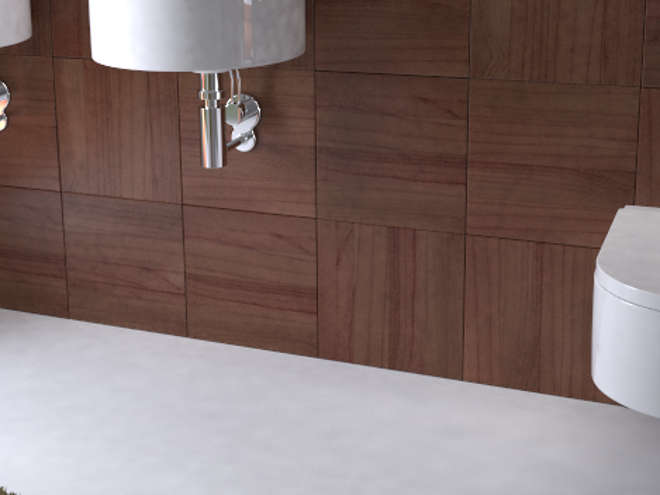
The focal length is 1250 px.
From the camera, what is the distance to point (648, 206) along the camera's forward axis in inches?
94.5

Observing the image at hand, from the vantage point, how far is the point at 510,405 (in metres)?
2.54

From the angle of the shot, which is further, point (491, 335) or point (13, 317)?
point (13, 317)

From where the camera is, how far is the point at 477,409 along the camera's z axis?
252 centimetres

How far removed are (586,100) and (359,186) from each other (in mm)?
488

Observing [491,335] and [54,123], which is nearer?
[491,335]

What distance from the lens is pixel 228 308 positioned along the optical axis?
2.79 metres

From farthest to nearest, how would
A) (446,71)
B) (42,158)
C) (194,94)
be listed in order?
1. (42,158)
2. (194,94)
3. (446,71)

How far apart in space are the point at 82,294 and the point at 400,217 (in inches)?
32.2

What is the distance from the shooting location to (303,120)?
2.59 metres

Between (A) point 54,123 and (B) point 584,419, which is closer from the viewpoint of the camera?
(B) point 584,419

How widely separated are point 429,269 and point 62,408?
0.80m

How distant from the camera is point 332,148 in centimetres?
258

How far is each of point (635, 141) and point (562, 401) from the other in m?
0.54

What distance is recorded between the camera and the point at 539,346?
2.56 meters

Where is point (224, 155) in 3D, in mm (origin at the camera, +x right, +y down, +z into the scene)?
(-211, -185, 2492)

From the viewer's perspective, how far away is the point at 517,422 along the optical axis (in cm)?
247

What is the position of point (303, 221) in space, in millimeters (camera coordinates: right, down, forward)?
(-57, -56, 2659)

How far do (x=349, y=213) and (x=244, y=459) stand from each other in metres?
0.58

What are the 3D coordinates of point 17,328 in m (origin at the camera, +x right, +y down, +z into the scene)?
(-0.73, 0.19, 2.90)

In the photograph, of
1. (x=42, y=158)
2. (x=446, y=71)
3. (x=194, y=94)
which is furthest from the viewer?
(x=42, y=158)

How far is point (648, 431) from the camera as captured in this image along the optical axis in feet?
8.03

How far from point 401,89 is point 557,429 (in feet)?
2.35
